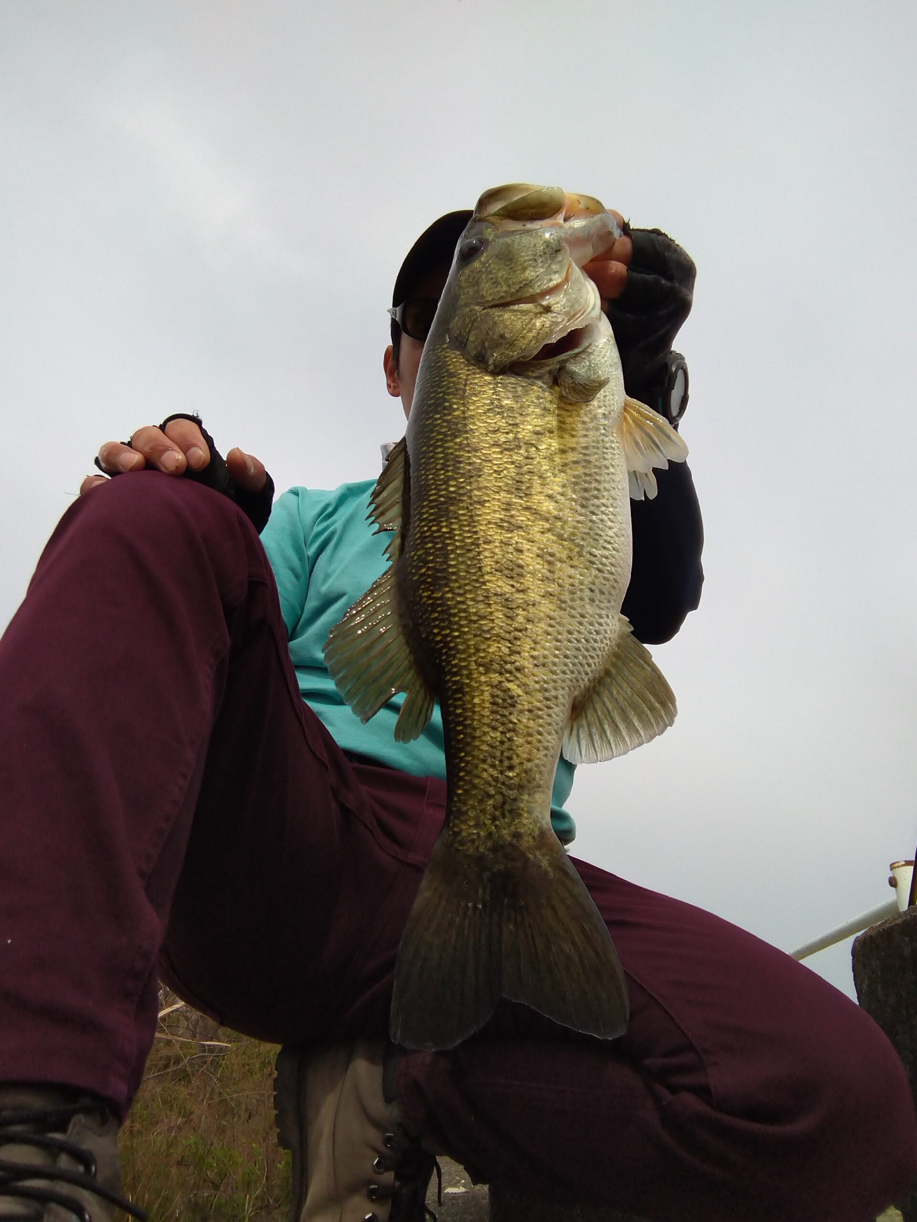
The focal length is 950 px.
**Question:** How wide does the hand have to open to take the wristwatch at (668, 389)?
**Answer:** about 38 mm

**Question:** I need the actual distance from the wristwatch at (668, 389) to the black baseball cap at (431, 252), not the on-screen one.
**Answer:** about 265 mm

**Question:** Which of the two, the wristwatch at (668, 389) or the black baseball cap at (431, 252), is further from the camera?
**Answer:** the black baseball cap

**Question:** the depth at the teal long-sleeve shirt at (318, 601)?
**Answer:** about 751 mm

